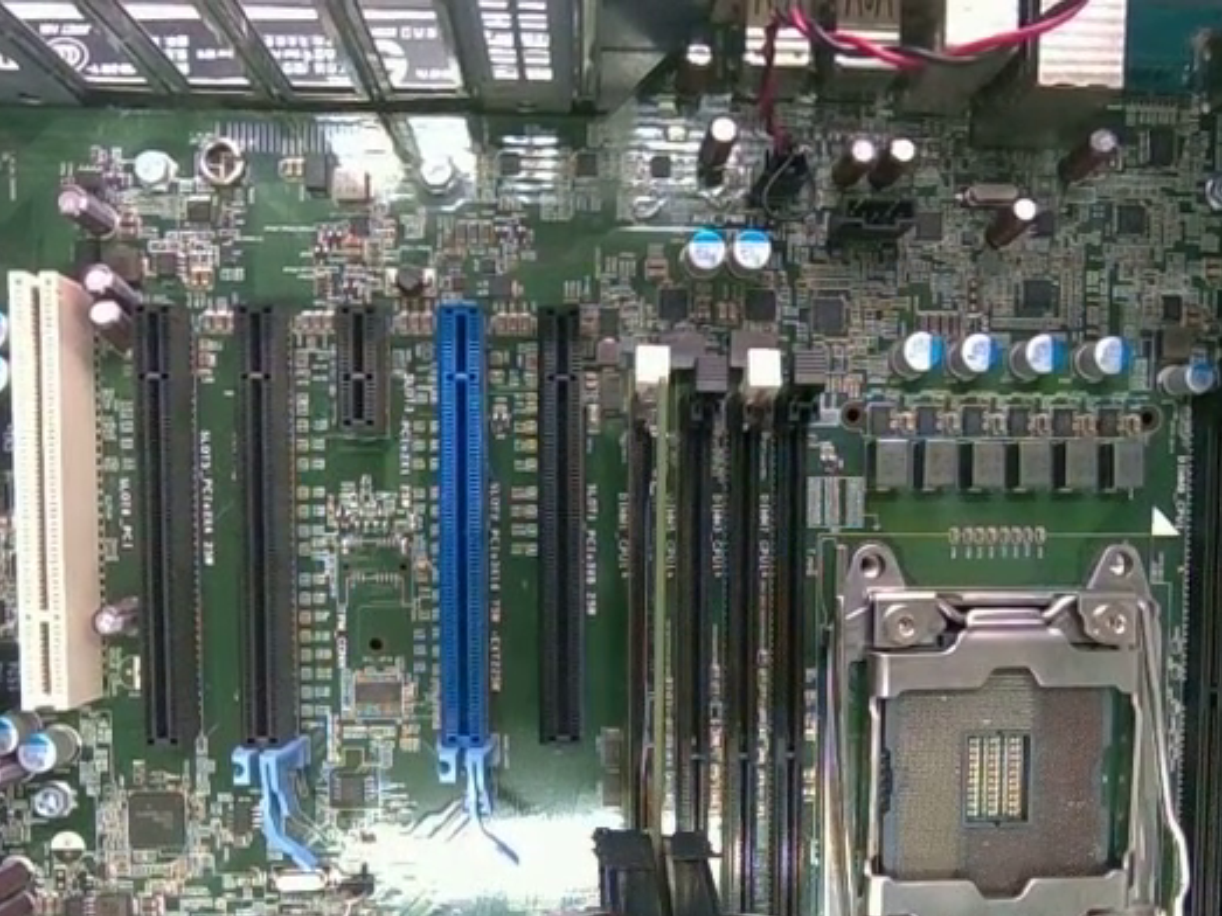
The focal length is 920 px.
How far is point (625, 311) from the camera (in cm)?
19.6
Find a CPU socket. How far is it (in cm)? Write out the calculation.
Position in the image: (996, 783)
Opposite edges: (821, 767), (1169, 774)
Size in the image = sqrt((1169 - 821)^2 + (774 - 767)^2) = 348 px
True size: about 7.9 cm
Distance = focal length * true size / size in the image = 920 * 7.9 / 348 = 20.9 cm
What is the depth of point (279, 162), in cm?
19.2
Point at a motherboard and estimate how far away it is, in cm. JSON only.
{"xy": [398, 524], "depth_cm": 19.6}
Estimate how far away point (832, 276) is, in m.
0.198
